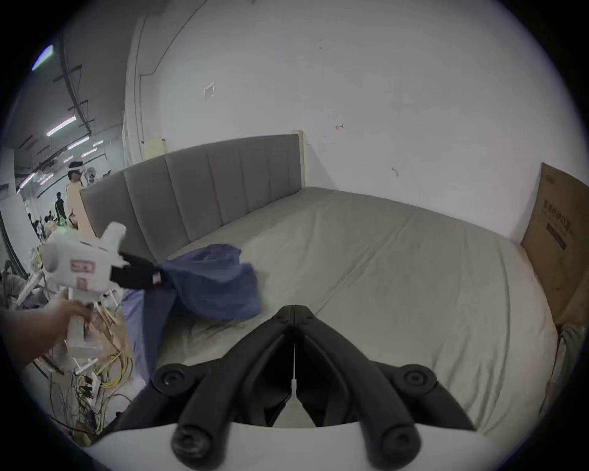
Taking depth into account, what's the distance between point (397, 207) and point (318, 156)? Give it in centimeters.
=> They're about 57.1 cm apart.
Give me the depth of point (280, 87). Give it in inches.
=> Roughly 35.6 in.
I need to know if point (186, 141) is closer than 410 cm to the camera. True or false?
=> True
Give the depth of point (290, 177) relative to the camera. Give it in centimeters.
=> It's about 102.3 cm away.
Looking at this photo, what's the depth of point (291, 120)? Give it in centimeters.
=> Roughly 99.9 cm.
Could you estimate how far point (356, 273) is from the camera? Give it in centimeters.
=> The camera is 42.8 cm from point (356, 273).
